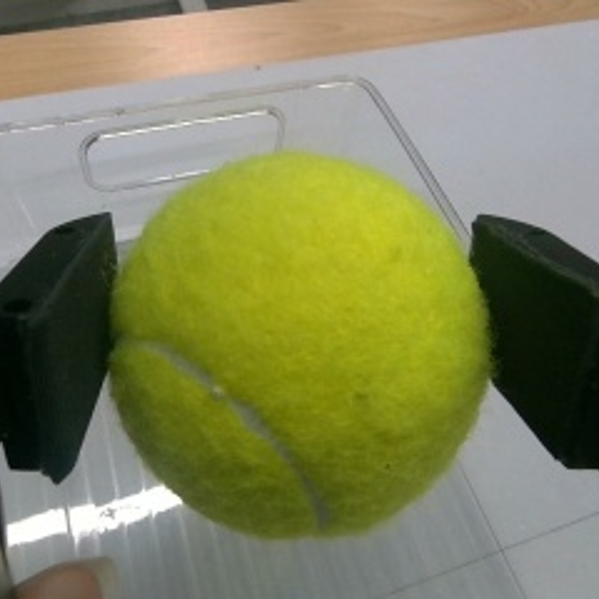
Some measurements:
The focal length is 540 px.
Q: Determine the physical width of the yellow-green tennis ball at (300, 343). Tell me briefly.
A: Somewhere near 2.6 inches.
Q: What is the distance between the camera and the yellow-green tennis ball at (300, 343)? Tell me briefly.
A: Its depth is about 3.2 inches.
